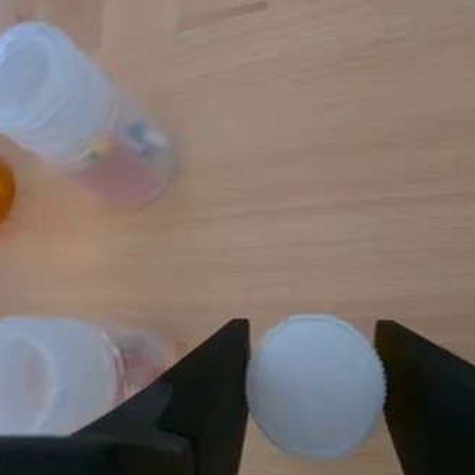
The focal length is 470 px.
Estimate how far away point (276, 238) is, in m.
0.16
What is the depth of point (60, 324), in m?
0.11
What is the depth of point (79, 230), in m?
0.18
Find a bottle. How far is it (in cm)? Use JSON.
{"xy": [48, 100], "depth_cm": 12.1}
